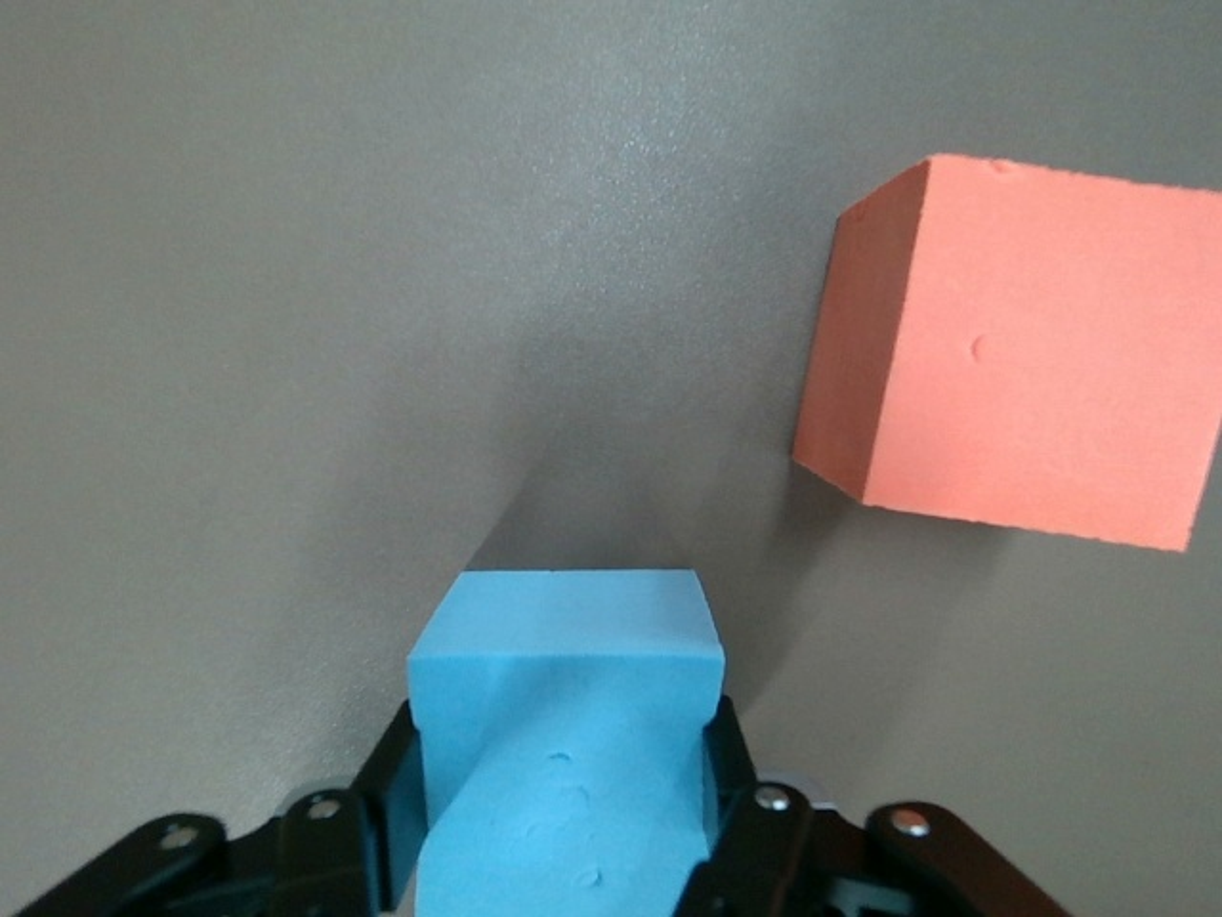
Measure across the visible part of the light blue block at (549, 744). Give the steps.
Real size ≈ 5.3 cm
Edges: (422, 744), (699, 744)
Apparent size = 699 − 422 = 277 px
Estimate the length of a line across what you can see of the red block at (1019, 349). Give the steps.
Real size ≈ 6.1 cm
Edges: (994, 522), (1046, 168)
Apparent size = √((1046 − 994)² + (522 − 168)²) = 358 px
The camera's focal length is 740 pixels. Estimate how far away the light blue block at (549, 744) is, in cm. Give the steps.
Depth = focal length × real size ÷ apparent size = 740 × 5.3 ÷ 277 = 14.2 cm
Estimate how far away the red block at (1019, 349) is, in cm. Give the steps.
Depth = focal length × real size ÷ apparent size = 740 × 6.1 ÷ 358 = 12.6 cm
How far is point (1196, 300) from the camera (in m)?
0.13
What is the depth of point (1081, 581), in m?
0.19
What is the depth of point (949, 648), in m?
0.20
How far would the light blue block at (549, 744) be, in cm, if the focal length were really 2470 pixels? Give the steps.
Depth = focal length × real size ÷ apparent size = 2470 × 5.3 ÷ 277 = 47.3 cm
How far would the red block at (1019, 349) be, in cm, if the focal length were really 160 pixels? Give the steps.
Depth = focal length × real size ÷ apparent size = 160 × 6.1 ÷ 358 = 2.7 cm
